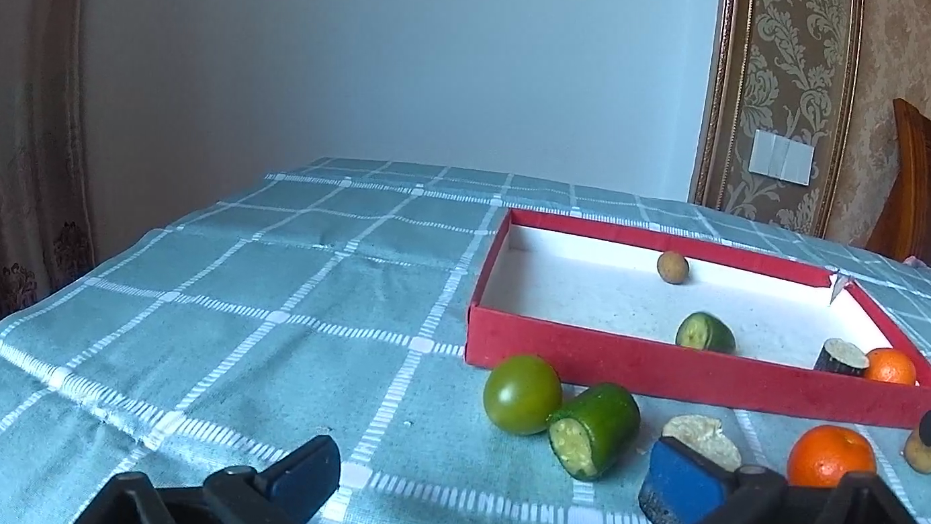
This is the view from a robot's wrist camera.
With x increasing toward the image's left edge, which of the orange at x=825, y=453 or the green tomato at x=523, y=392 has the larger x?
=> The green tomato
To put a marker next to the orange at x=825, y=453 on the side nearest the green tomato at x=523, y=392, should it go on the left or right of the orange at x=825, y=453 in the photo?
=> Left
